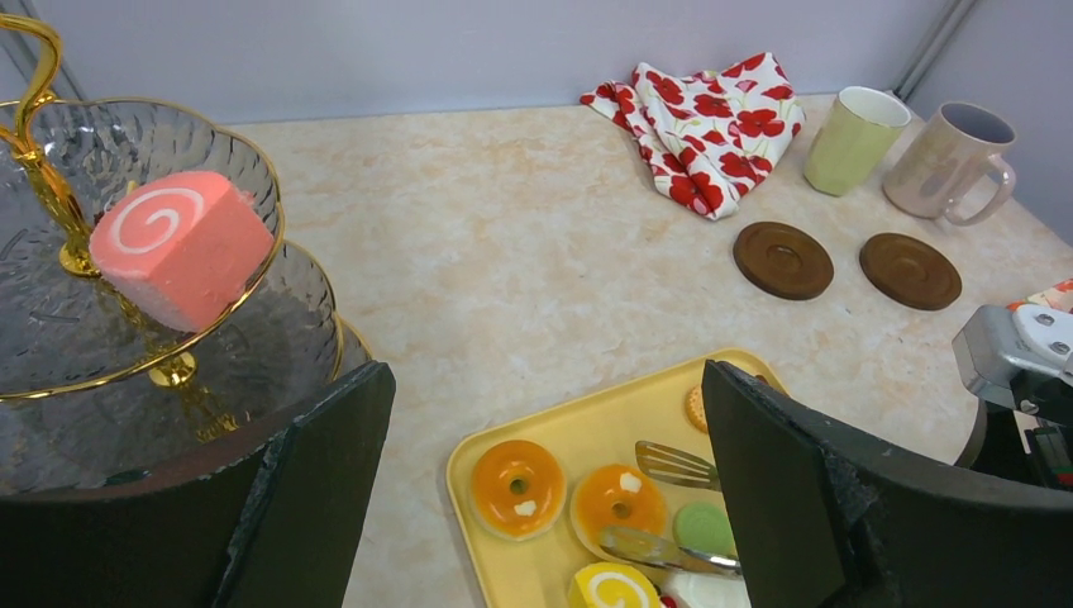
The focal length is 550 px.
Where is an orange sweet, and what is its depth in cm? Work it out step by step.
Position in the image: (519, 480)
Endpoints: (514, 540), (521, 440)
Apparent span = √((521 − 514)² + (540 − 440)²) = 100 px
Actual span ≈ 6.9 cm
Distance from the camera = focal length × actual span ÷ apparent span = 550 × 6.9 ÷ 100 = 38.0 cm
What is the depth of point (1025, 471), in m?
0.270
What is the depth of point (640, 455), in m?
0.443
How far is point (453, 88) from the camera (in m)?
0.724
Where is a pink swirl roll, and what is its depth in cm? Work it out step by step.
Position in the image: (180, 241)
Endpoints: (130, 299), (235, 187)
Apparent span = √((235 − 130)² + (299 − 187)²) = 154 px
Actual span ≈ 5.7 cm
Distance from the camera = focal length × actual span ÷ apparent span = 550 × 5.7 ÷ 154 = 20.4 cm
